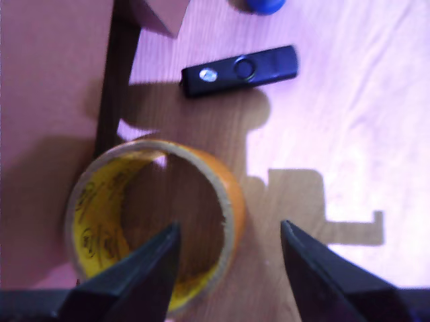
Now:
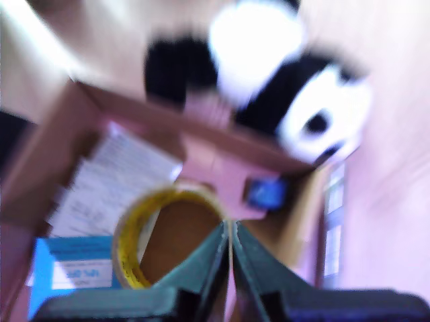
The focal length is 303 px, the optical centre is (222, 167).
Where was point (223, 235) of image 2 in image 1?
on the gripper
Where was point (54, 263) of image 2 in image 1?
out of view
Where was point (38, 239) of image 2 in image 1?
out of view
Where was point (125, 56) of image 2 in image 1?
out of view
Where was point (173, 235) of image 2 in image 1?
out of view
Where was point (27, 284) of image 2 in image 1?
out of view
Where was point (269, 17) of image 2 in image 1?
out of view
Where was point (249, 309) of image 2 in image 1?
on the gripper
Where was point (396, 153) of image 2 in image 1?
out of view
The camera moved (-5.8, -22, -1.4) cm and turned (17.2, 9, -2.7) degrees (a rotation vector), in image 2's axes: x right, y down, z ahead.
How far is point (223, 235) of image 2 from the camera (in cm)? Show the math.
Match in image 1: it moves with the camera, so can't triangulate
Estimated depth ≈ 11.3 cm
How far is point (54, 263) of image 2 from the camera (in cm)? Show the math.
Match in image 1: out of view, so can't triangulate
Estimated depth ≈ 25.5 cm
